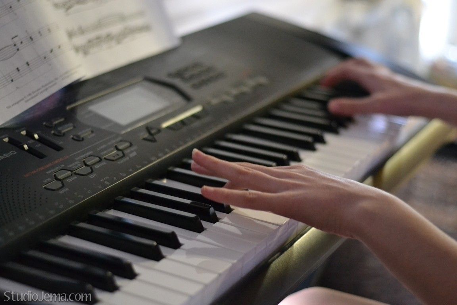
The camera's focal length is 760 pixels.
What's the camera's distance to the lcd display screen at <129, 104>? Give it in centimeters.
77.8 cm
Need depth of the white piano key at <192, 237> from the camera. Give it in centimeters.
61.9 cm
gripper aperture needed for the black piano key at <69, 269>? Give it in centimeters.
1.2 cm
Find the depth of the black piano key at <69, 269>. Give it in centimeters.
56.8 cm
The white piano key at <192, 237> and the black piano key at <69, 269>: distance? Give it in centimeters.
10.5 cm
